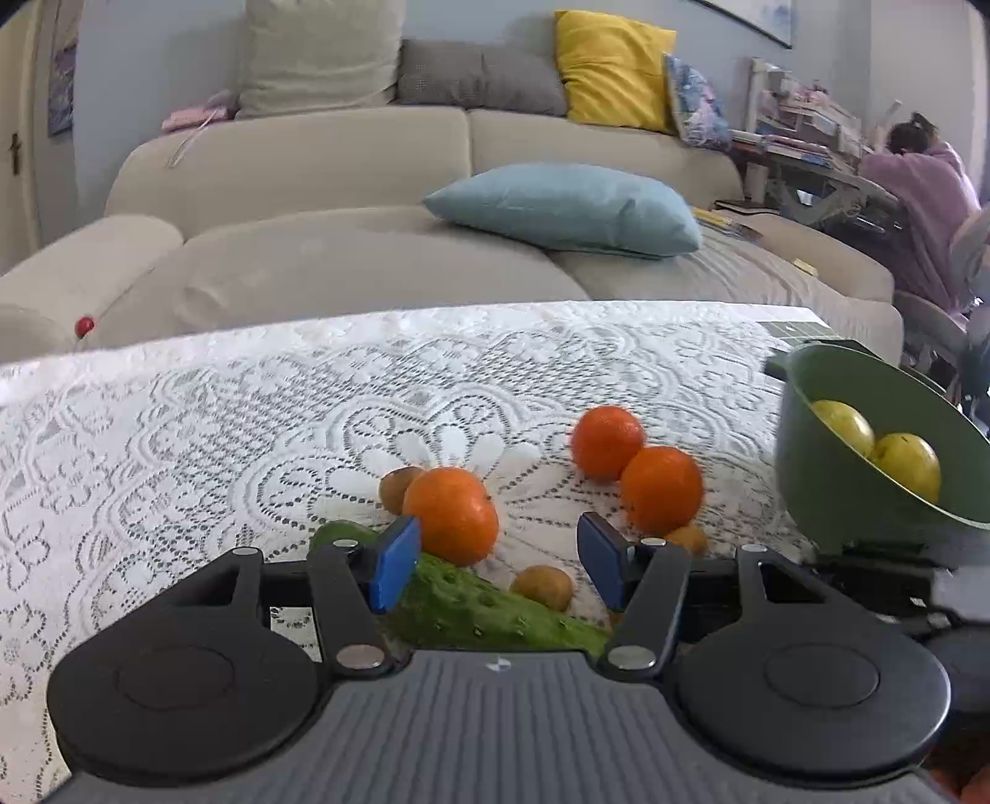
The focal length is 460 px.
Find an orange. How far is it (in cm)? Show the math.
Pixel: (452, 514)
Edge pixels: (424, 471), (481, 560)
Apparent size = √((481 − 424)² + (560 − 471)²) = 106 px
Real size ≈ 4.7 cm
Depth = focal length × real size ÷ apparent size = 460 × 4.7 ÷ 106 = 20.4 cm
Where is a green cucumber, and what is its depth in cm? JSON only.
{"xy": [489, 610], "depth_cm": 15.1}
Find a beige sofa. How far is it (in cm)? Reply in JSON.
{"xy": [372, 235], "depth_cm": 65.7}
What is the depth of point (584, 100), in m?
1.094
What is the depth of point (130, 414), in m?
0.282
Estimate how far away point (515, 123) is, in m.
1.071
